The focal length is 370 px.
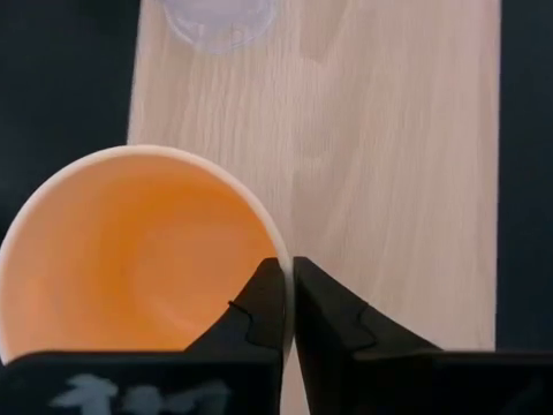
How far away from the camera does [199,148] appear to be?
20.4cm

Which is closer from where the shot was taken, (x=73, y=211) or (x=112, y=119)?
(x=73, y=211)

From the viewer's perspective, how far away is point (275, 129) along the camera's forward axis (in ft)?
0.671

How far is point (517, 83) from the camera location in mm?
233

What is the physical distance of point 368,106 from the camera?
0.675ft

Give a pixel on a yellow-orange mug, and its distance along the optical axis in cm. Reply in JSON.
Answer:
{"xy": [134, 254], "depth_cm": 14.6}

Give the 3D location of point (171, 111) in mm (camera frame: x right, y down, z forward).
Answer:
(-60, -54, 206)

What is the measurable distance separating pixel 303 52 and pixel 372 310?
0.172 meters

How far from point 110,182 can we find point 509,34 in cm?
24.7

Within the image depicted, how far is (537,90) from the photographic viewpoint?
23.4 cm

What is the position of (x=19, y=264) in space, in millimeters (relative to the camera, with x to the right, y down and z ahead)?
(-78, 17, 105)

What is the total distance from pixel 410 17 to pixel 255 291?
195 millimetres

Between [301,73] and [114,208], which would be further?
[301,73]

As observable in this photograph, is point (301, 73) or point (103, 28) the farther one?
point (103, 28)

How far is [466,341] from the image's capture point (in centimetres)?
19.2

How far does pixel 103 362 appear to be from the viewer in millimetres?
33

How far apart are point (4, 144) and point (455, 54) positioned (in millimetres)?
296

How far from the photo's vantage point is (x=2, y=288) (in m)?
0.101
